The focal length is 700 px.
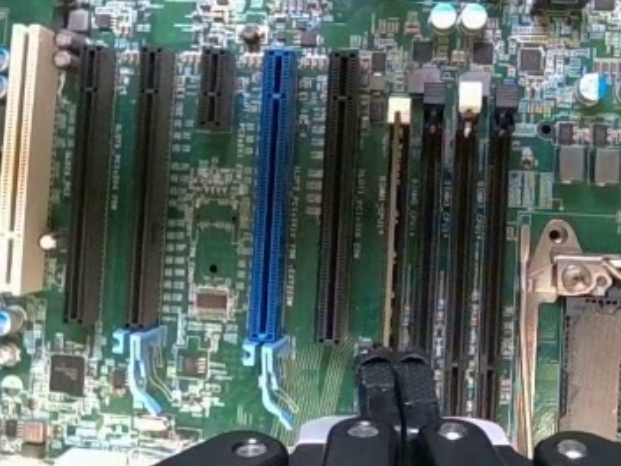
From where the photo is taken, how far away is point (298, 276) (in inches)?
8.70

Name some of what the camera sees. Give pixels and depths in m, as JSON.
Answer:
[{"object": "motherboard", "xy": [197, 190], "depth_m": 0.226}]

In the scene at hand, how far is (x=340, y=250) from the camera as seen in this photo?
0.209m

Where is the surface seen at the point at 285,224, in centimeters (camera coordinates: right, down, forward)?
(-0.8, -0.3, 22.0)

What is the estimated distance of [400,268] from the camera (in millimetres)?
213

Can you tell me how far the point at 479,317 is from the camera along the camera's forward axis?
8.28 inches

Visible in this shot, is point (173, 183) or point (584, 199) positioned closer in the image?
point (584, 199)

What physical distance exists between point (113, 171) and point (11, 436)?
0.094 meters

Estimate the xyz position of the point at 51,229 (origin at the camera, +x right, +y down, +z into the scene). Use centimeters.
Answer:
(-8.5, -0.2, 23.1)

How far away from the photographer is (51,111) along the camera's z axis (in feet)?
0.746

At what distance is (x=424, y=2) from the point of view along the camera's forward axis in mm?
214

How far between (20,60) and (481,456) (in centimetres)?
18.5

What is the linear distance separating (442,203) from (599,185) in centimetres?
4.8

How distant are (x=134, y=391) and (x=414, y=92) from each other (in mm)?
123

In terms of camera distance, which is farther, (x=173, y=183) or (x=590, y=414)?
(x=173, y=183)

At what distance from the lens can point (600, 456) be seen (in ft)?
0.332

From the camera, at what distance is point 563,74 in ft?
0.681
